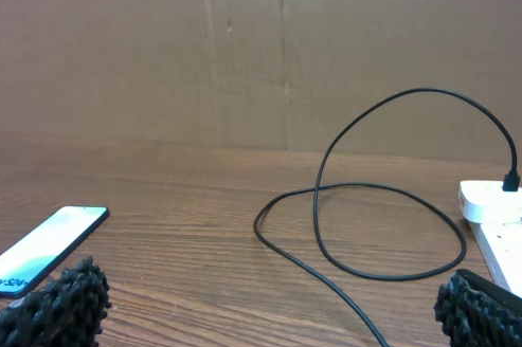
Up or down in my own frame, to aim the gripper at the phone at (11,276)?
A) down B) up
A
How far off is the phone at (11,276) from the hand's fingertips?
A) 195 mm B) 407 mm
B
